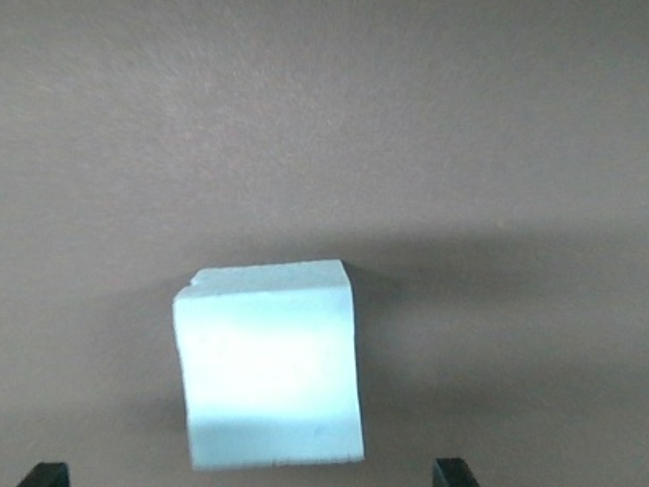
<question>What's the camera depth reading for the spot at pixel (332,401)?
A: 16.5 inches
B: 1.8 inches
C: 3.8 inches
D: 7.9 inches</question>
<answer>D: 7.9 inches</answer>
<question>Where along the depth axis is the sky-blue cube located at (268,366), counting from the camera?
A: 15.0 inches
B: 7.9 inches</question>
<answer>B: 7.9 inches</answer>
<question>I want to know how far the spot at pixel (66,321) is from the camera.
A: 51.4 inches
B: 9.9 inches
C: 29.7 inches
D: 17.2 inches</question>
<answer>B: 9.9 inches</answer>
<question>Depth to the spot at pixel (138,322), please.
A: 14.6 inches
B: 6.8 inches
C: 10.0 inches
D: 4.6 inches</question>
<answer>C: 10.0 inches</answer>
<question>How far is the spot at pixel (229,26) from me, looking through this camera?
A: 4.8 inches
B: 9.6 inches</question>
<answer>B: 9.6 inches</answer>
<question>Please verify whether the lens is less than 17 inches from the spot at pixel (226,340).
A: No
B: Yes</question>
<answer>B: Yes</answer>
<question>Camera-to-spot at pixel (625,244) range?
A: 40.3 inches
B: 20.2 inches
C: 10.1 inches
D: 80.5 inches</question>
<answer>C: 10.1 inches</answer>
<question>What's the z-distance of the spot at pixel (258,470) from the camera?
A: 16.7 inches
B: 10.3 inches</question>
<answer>B: 10.3 inches</answer>
